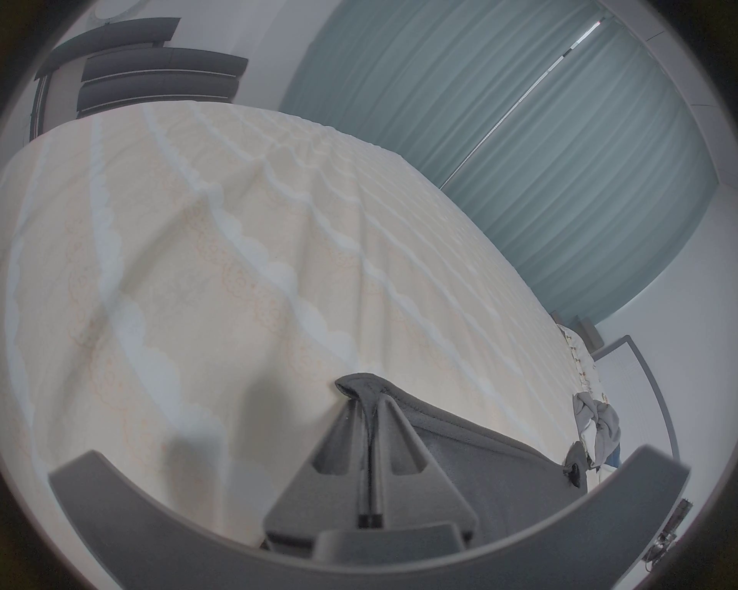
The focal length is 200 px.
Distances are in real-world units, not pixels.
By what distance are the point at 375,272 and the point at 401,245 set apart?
3.03 inches

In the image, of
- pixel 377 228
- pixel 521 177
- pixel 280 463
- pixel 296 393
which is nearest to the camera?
pixel 280 463

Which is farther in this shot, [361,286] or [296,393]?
[361,286]

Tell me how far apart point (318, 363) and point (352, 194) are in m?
0.218

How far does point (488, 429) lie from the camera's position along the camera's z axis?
0.123 meters

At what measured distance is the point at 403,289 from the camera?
0.176 meters

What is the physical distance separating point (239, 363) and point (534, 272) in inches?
66.40

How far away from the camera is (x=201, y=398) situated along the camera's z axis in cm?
5.8

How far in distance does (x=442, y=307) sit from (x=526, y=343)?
263 mm

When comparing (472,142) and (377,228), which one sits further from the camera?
(472,142)

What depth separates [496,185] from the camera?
1.022 meters

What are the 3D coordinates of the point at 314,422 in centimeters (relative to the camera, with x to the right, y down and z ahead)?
(-2.3, 5.8, 7.8)

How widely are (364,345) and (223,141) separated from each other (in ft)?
0.873

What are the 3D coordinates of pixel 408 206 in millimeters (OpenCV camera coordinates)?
(76, -160, 342)

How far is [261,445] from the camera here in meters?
0.061

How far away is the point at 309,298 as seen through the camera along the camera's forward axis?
0.116 m

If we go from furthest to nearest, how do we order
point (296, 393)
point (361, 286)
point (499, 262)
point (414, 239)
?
point (499, 262) > point (414, 239) > point (361, 286) > point (296, 393)

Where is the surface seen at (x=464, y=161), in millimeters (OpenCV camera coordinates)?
(620, -841, 1041)

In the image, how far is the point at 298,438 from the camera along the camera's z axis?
71mm

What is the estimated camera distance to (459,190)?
3.771 ft

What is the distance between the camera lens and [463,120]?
899 millimetres

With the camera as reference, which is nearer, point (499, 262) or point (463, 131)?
point (499, 262)

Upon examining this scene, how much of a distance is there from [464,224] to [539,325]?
420mm
